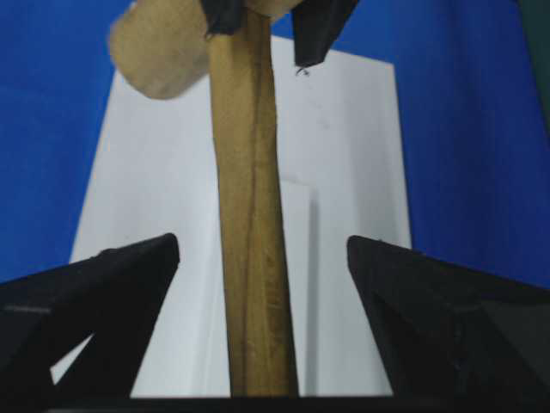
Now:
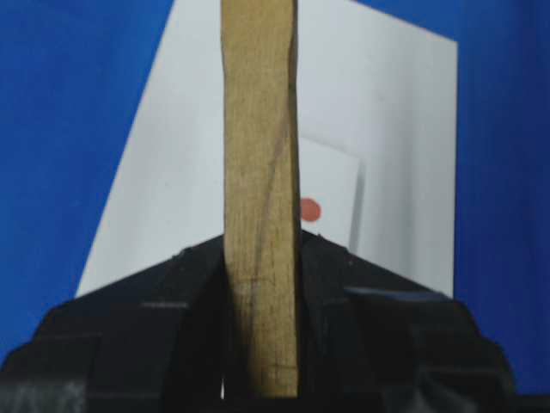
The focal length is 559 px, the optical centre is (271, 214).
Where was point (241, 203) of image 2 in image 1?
moved
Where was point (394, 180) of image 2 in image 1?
[349, 201]
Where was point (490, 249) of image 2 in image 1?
[451, 253]
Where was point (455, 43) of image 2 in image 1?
[392, 65]
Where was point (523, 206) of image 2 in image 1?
[477, 207]
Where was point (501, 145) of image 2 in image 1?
[447, 153]
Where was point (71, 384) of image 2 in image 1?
on the gripper
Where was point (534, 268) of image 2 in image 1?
[497, 264]
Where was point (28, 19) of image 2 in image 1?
out of view
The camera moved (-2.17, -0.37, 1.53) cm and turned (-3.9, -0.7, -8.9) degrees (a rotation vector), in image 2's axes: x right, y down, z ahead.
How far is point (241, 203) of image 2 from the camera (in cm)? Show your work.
In image 1: it moved, so can't triangulate
Depth ≈ 12.6 cm
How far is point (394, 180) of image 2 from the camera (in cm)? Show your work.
In image 1: (349, 201)
Lens distortion: small
Without the rotation = (349, 201) rotated by (3.9, 0.7, 8.9) degrees = (360, 176)
Shift in x = 360 − 394 = -34 px
Pixels from centre = 360 − 271 = 89 px
Depth = (focal length × move right − pixels from centre × move ahead) / shift = (559 × (-2.17) − 89 × 1.53) / (-34) = (-1213.03 − 136.17) / (-34) = -1349.2 / (-34) = 39.7 cm
